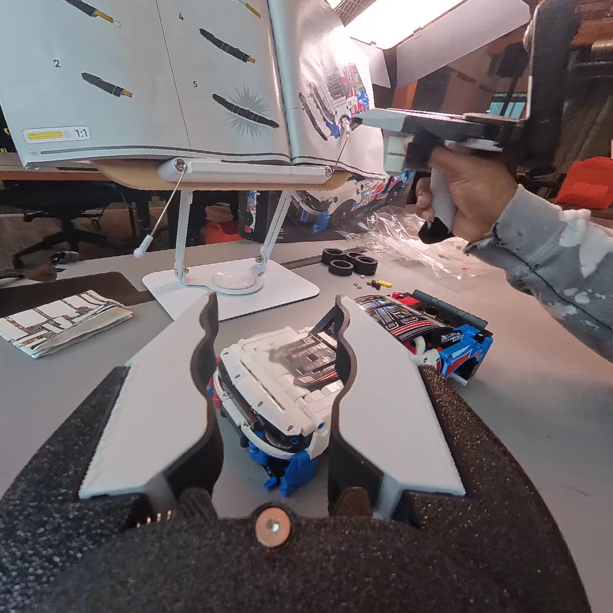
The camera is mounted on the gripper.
**Question:** Would you say the spot at (64, 324) lies more than 0.6 m from where the camera is? Reply YES or NO.
**Answer:** NO

**Question:** camera to the spot at (341, 499) distance pls
I need it in metres.
**Answer:** 0.058 m

**Question:** What distance is the spot at (233, 284) from the camera at? I need it in metres.
**Answer:** 0.432 m

**Question:** i need the depth for the spot at (431, 356)
I need it in metres.
**Answer:** 0.279 m

**Question:** What's the distance to the spot at (24, 113) from the camera position? I need it in metres.
**Answer:** 0.233 m

**Question:** Which lies at the greater depth: the spot at (8, 75) or the spot at (362, 219)?
**Answer:** the spot at (362, 219)

**Question:** Next, the distance between the spot at (362, 219) and the spot at (431, 356). I need it in metres.
**Answer:** 0.545 m

